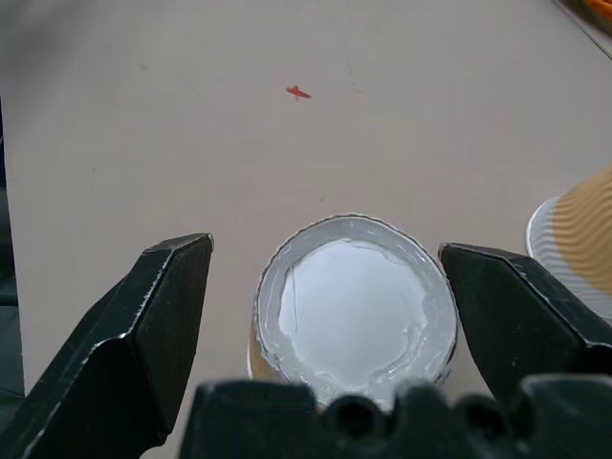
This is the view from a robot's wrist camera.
Find the depth of the spot at pixel (x=309, y=297). Give it in mm.
Around 98 mm.
Find the depth of the spot at pixel (x=500, y=230). Give it in mm.
Around 199 mm.
Find the depth of the spot at pixel (x=578, y=35). Give it in mm.
Around 277 mm.
